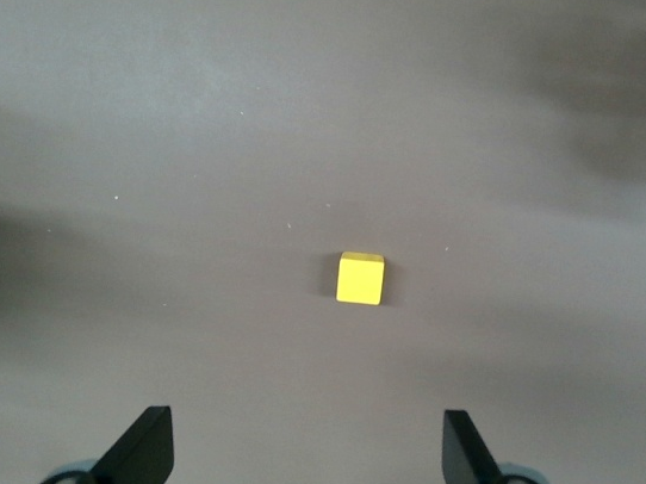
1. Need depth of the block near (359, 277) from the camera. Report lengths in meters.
0.523 meters.
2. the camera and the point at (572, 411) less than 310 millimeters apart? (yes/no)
No.
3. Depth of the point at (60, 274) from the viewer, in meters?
0.611 meters.
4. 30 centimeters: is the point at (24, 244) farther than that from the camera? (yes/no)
Yes.
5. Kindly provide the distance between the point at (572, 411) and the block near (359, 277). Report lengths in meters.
0.327 meters.
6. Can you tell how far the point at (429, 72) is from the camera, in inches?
20.4 inches.
